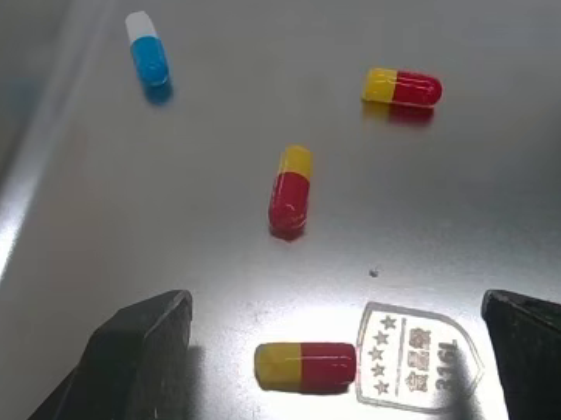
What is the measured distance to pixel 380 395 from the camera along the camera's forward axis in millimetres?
106

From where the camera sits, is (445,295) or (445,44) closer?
(445,295)

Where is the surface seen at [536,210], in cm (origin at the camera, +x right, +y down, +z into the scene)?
(5.3, 0.0, 12.5)

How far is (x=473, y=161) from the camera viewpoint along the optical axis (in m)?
0.132

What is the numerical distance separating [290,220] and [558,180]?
58 mm

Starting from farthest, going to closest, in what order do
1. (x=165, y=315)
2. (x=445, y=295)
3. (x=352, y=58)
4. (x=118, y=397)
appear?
(x=352, y=58) > (x=445, y=295) > (x=165, y=315) > (x=118, y=397)

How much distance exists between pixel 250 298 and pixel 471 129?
6.3 centimetres

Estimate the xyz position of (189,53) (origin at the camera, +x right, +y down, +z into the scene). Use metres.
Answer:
(-0.022, -0.037, 0.150)

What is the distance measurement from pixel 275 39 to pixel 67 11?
51mm

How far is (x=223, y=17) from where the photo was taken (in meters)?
0.156

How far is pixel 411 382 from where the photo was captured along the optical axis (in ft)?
0.352

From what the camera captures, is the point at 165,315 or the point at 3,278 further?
the point at 3,278

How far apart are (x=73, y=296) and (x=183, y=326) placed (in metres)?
0.025

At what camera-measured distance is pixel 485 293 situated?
0.381 ft

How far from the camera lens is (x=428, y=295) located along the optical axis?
11.6 cm

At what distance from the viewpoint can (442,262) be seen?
0.393ft

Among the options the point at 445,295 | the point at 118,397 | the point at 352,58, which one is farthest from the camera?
the point at 352,58

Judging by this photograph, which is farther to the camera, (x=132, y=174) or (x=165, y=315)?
(x=132, y=174)

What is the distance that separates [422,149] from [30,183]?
8.4 cm

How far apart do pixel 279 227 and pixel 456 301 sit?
37 millimetres

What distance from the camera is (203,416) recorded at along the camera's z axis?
0.105 meters

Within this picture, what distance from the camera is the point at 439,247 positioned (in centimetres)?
12.2

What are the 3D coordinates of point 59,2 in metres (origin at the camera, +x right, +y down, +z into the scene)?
(-0.053, -0.050, 0.150)
